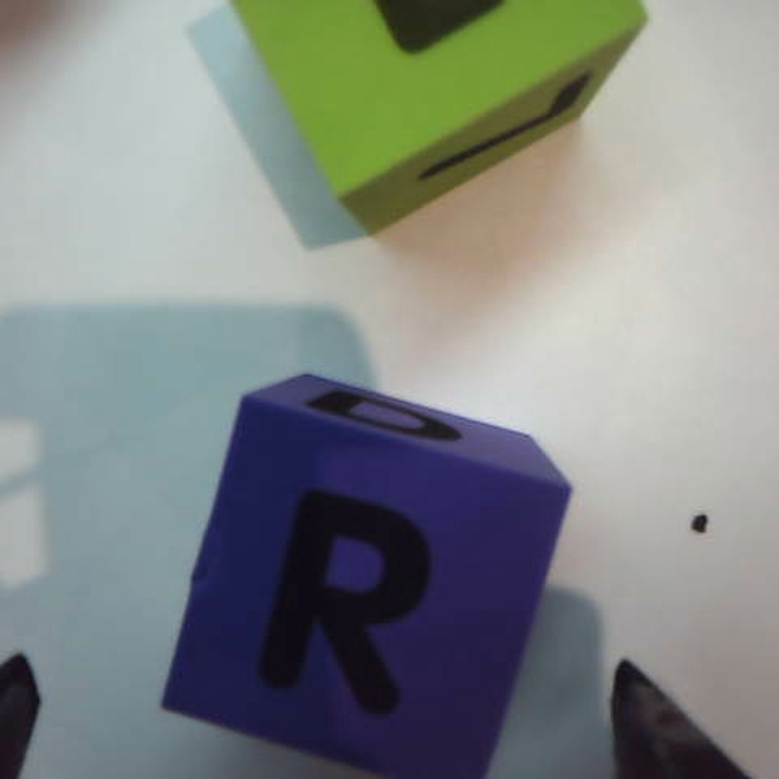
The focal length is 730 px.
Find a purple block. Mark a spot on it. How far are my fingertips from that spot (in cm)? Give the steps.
Where the fingertips would meet: pixel (318, 686), depth ≈ 9.5 cm
Purple block: pixel (369, 575), depth ≈ 11.4 cm
Ahead = object depth - fingertip depth = 11.4 - 9.5 = 1.9 cm
Right of the fingertips ≈ 0.6 cm
Down from the fingertips ≈ -0.9 cm
Total distance = √(ahead² + right² + down²) = √(1.9² + 0.6² + (-0.9)²) = 2.2 cm
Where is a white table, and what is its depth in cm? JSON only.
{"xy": [765, 325], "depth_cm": 15.4}
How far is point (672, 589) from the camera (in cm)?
16.1
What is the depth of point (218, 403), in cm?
16.6
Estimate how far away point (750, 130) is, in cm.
15.1
